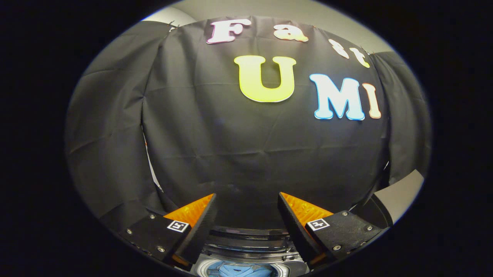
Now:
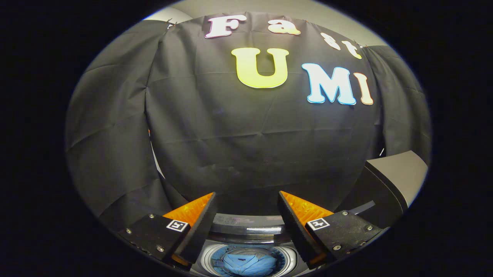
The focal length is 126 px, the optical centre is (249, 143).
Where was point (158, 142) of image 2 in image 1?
[156, 156]
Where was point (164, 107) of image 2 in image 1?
[161, 120]
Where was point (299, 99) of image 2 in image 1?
[306, 115]
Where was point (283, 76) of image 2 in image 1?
[289, 89]
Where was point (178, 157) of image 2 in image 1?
[175, 173]
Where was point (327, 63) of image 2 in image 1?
[336, 73]
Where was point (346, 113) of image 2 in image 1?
[354, 129]
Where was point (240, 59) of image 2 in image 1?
[243, 68]
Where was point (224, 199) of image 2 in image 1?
[223, 213]
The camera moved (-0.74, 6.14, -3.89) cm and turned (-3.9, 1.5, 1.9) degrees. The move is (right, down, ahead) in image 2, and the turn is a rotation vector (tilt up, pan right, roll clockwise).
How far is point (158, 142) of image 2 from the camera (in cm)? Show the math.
Same point in image 1: (156, 156)
Lens distortion: too large to triangulate
Estimated depth ~ 52.6 cm
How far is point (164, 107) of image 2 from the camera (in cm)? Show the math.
Same point in image 1: (161, 120)
Lens distortion: too large to triangulate
Estimated depth ~ 49.7 cm
